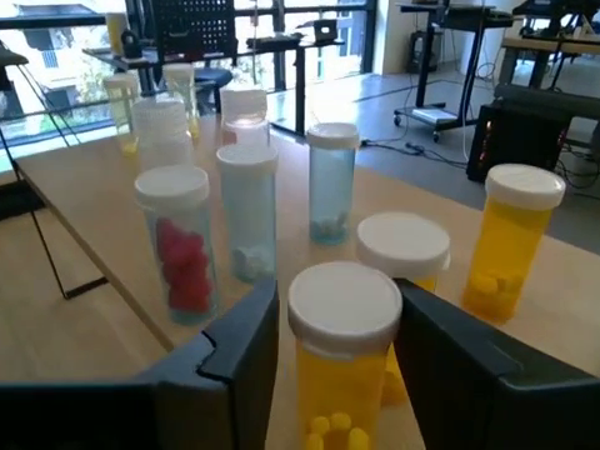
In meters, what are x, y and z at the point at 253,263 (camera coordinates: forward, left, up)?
(0.192, 0.022, -0.018)

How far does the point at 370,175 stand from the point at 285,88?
4.291 m

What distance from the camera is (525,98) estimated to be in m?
2.403

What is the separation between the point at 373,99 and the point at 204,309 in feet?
14.370

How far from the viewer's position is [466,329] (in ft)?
0.246

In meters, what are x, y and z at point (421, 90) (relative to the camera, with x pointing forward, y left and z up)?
(3.480, -1.051, 1.159)

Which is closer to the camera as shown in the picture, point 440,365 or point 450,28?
point 440,365

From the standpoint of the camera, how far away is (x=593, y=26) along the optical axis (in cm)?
281.3

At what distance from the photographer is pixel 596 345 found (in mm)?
160

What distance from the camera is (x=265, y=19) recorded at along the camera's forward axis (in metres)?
3.937

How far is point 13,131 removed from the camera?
10.450 feet

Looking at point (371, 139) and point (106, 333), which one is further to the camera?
point (371, 139)

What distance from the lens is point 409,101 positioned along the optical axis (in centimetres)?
415.8

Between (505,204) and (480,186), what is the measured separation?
2.603m

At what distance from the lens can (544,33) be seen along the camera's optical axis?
269.1cm

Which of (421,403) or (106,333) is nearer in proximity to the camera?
(421,403)

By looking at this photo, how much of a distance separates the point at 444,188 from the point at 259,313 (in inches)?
102.26

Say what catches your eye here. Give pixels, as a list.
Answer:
- orange-yellow bottle (339,363)
